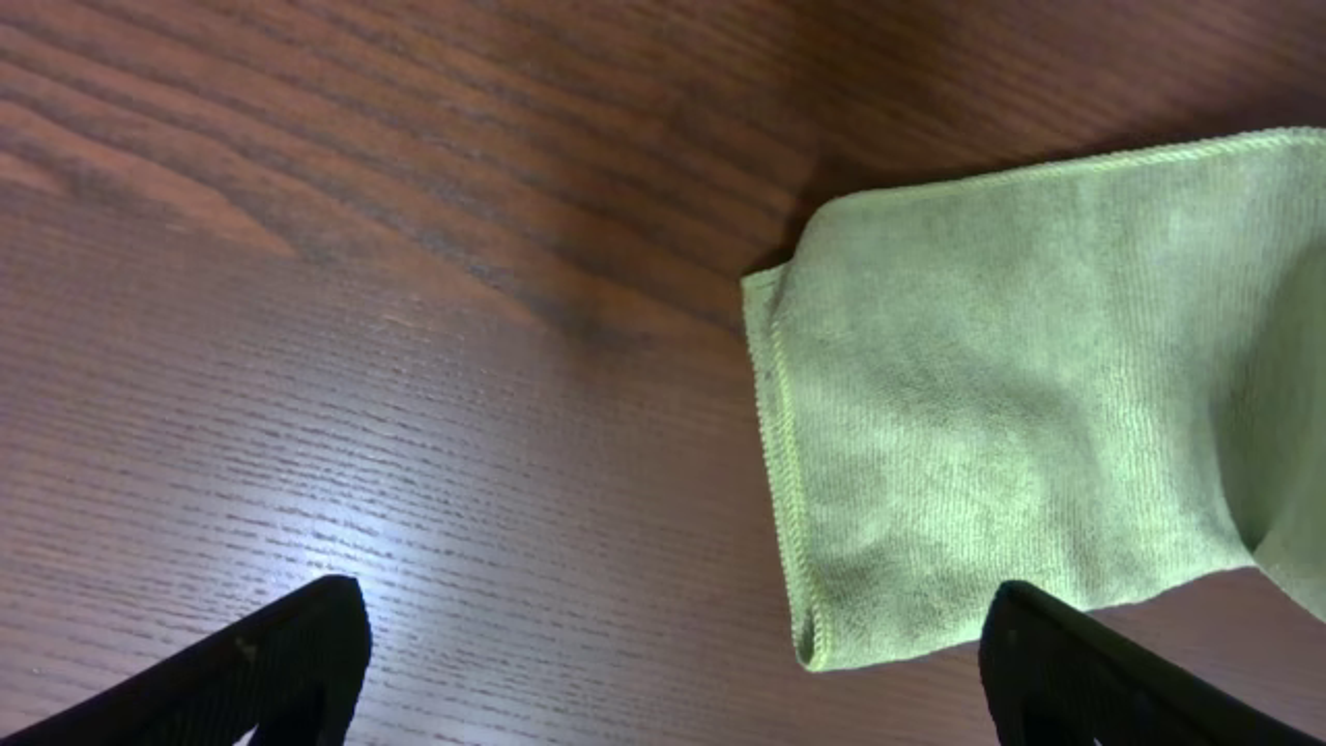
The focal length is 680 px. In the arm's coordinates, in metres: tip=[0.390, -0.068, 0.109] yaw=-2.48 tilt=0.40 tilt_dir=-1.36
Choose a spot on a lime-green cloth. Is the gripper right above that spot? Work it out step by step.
Lime-green cloth: pixel (1039, 330)
Spot straight below the gripper: (595, 447)
Error right in the picture ≈ 0.149 m
Error up in the picture ≈ 0.037 m
Picture right, in the arm's axes = (cos(yaw), sin(yaw)) = (cos(-2.48), sin(-2.48)) = (-0.789, -0.614)
Picture up, in the arm's axes = (-sin(yaw), cos(yaw)) = (0.614, -0.789)
Move = error right * picture right + error up * picture up = 0.149 * (-0.789, -0.614) + 0.037 * (0.614, -0.789) = (-0.095, -0.121) m
Goal = tip + move = (0.390, -0.068) + (-0.095, -0.121) = (0.295, -0.189) m
Distance to move = sqrt((-0.095)^2 + (-0.121)^2) = 0.154 m
Lined up (within 0.02 m)? 0.154 >= 0.02, so no
